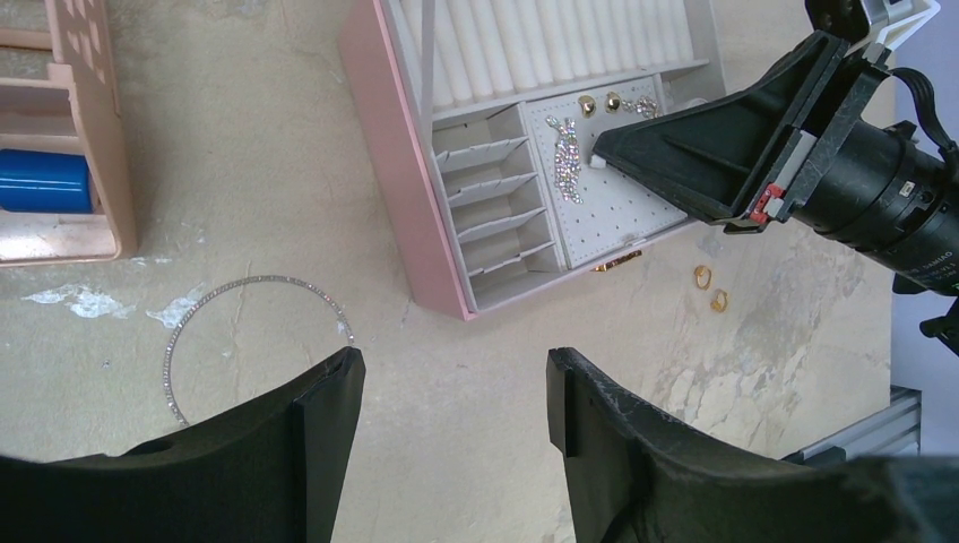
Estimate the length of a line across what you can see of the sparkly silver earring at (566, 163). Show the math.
Actual size ≈ 4.4 cm
Opposite edges: (561, 123), (571, 201)
Size in pixels = √((571 − 561)² + (201 − 123)²) = 79 px
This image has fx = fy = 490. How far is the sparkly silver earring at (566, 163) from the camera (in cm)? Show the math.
Depth = focal length × actual size ÷ size in pixels = 490 × 4.4 ÷ 79 = 27.3 cm
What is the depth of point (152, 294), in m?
0.255
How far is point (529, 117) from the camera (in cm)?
26.6
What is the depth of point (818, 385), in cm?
55.7
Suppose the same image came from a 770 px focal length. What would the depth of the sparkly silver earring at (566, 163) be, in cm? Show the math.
Depth = focal length × actual size ÷ size in pixels = 770 × 4.4 ÷ 79 = 42.9 cm
